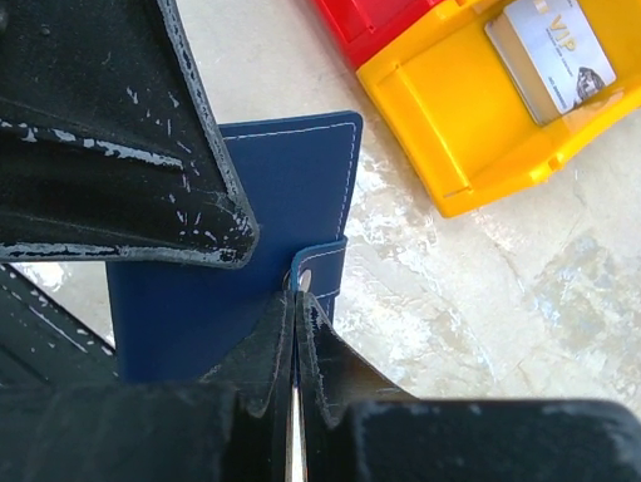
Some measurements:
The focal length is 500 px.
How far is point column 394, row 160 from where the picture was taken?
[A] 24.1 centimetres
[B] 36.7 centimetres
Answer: B
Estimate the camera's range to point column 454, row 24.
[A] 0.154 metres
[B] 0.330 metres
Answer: B
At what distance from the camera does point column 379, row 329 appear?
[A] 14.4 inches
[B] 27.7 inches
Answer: A
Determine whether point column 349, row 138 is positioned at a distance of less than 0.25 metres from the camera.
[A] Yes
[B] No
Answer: A
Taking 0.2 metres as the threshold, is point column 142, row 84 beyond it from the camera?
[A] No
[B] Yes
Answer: A
